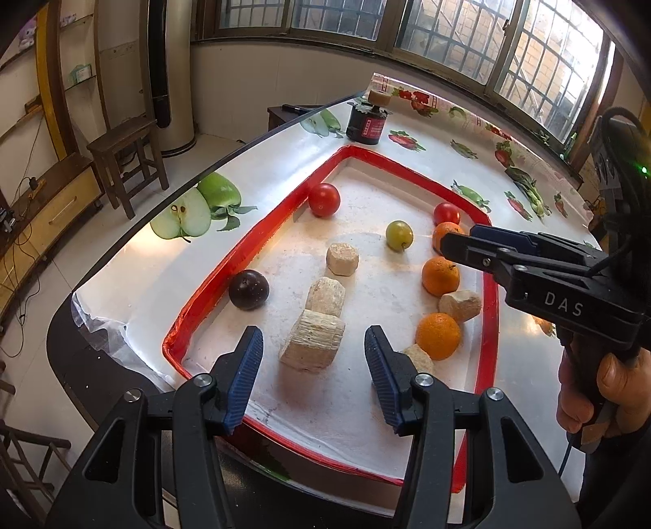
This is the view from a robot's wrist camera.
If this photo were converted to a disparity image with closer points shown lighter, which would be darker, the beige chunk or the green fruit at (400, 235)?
the green fruit
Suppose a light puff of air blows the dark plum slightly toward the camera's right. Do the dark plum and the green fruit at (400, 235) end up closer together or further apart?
closer together
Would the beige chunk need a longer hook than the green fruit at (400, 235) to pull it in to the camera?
no
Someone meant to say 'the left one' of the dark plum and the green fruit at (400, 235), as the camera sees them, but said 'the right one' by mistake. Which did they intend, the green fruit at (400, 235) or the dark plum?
the dark plum
